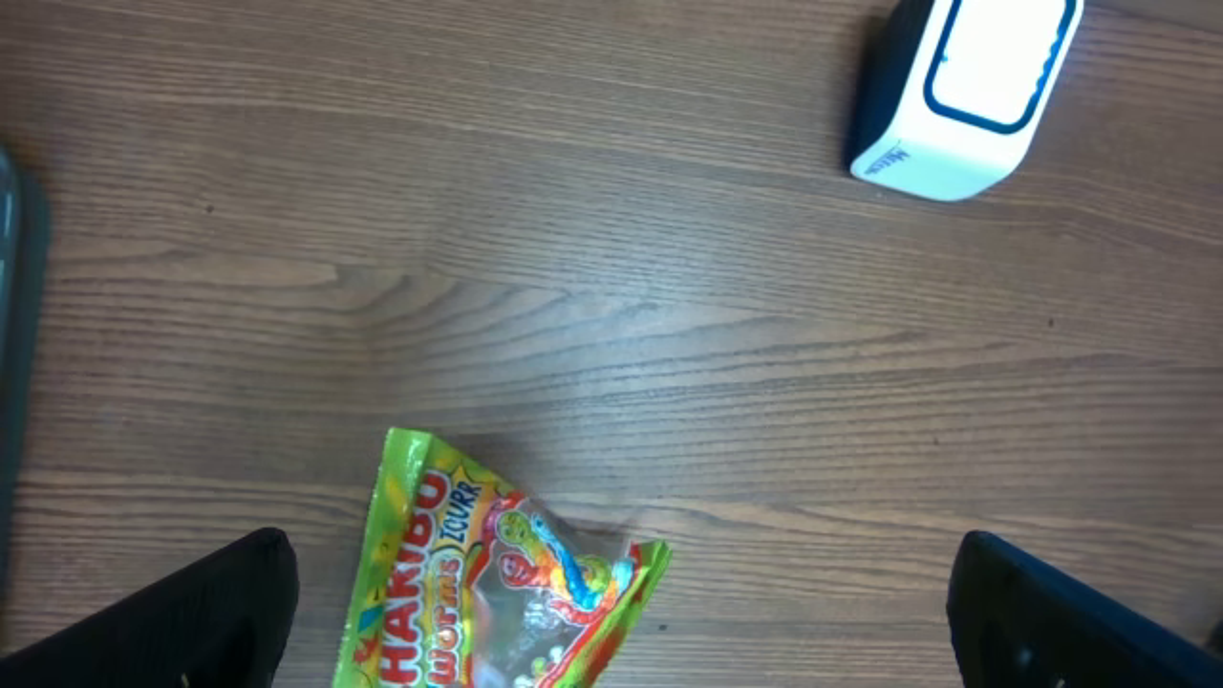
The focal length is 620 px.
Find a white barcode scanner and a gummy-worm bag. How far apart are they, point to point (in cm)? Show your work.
White barcode scanner: at (969, 54), depth ≈ 34.3 cm
Gummy-worm bag: at (499, 599), depth ≈ 31.9 cm
Offset in the image plane ≈ 39.1 cm
Depth offset = 34.3 - 31.9 = 2.4 cm
Distance = sqrt(offset in the image plane^2 + depth offset^2) = sqrt(39.1^2 + 2.4^2) = 39.2 cm
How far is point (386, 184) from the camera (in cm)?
35.6
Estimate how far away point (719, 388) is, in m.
0.389
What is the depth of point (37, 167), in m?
0.324
